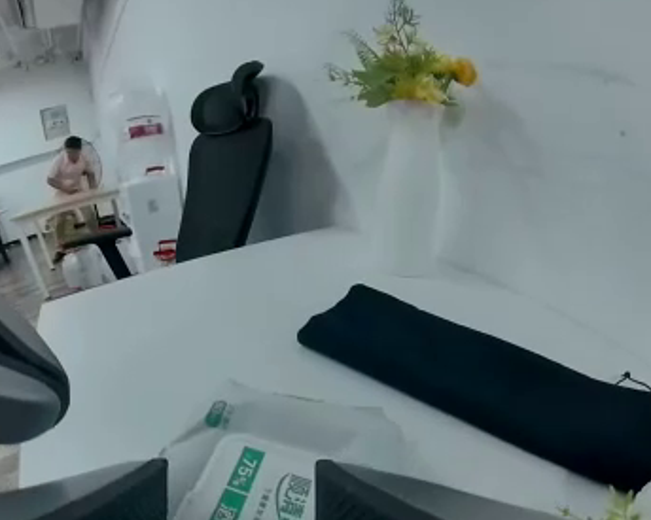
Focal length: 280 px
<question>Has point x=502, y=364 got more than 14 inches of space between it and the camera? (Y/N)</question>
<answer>N.</answer>
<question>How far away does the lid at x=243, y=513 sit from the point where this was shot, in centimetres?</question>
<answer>~8.3 centimetres.</answer>
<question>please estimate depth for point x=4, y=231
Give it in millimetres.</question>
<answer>~2698 millimetres.</answer>
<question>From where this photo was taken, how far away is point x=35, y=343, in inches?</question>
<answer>~2.8 inches.</answer>
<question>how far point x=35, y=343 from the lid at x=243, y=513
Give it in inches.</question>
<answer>~4.4 inches.</answer>
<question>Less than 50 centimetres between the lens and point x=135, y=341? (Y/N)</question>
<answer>Y.</answer>
